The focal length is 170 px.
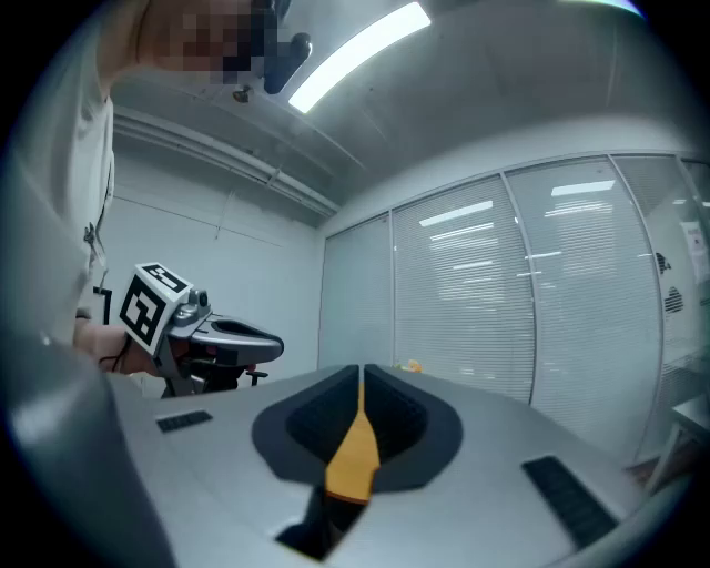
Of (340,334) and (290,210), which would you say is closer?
(340,334)

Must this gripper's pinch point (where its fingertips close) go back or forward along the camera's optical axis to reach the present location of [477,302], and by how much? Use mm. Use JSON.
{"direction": "forward", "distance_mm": 923}

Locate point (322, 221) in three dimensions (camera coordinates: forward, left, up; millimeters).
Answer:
(2543, 575, 963)

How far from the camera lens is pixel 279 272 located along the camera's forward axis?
6.683ft

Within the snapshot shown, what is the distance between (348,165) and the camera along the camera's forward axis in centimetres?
239.1

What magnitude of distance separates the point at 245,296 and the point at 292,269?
701 millimetres

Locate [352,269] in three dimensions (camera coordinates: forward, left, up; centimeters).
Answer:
(191.3, 7.2, 14.9)

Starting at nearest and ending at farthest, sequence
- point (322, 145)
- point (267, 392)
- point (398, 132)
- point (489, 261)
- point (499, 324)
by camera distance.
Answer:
point (267, 392) → point (499, 324) → point (489, 261) → point (398, 132) → point (322, 145)

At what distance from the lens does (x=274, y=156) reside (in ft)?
6.33

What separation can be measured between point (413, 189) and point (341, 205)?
111.5 cm

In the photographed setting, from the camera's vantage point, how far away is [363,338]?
163.1 cm

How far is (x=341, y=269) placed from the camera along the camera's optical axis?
6.708ft

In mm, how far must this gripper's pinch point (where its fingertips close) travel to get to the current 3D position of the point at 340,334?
1842

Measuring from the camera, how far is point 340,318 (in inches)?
74.84

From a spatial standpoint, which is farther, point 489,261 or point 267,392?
point 489,261

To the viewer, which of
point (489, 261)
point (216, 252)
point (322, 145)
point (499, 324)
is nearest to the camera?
point (499, 324)

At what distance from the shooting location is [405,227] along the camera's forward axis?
1547 mm

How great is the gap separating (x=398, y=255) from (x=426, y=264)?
293 millimetres

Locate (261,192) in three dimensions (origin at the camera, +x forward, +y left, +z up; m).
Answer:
(1.990, 1.358, 1.251)

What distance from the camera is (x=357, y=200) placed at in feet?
6.82

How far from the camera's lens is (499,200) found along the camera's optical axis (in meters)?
0.99

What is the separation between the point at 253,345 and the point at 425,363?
133.0 centimetres

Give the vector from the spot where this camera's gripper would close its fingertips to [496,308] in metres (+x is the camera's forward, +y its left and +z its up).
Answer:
(0.828, -0.933, -0.129)

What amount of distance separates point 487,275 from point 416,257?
23.30 inches

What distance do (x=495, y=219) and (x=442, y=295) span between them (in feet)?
2.37

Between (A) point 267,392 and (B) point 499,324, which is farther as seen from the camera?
(B) point 499,324

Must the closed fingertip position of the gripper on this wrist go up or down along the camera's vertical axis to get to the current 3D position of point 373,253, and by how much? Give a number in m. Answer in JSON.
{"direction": "up", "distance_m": 0.354}
